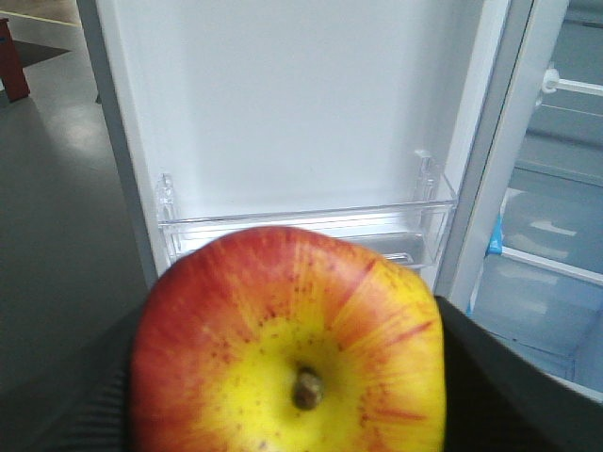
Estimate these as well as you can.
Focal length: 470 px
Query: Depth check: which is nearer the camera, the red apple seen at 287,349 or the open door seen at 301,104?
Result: the red apple
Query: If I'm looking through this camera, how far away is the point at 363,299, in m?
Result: 0.09 m
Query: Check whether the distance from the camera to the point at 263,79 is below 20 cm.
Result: no
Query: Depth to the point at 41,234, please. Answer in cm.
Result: 227 cm
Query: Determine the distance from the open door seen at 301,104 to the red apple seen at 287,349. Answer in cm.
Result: 39 cm
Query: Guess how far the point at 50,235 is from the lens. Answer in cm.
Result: 226 cm
